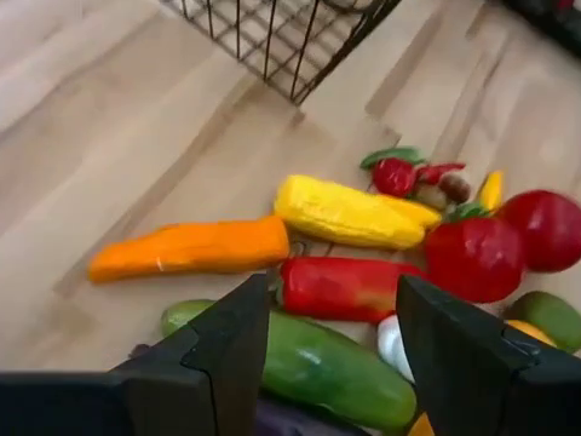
**Question:** Tell me whether the hand should shift up or down, as the wrist camera sees it, to point at the green cucumber.
**Answer:** In my own camera frame, to point at the green cucumber I have to go down.

**Question:** Looking at this frame, how far are the fingertips from the orange carrot?
**Answer:** The orange carrot is located 0.147 m from the end effector's fingertips.

**Question:** Depth estimate for the red pepper, please.
**Answer:** Seen from the camera, the red pepper lies at a depth of 0.255 m.

**Question:** My fingers vs the red pepper: how far apart, left to right?
**Answer:** The arm's lateral step to align the jaws with the red pepper is 0.023 m to the right.

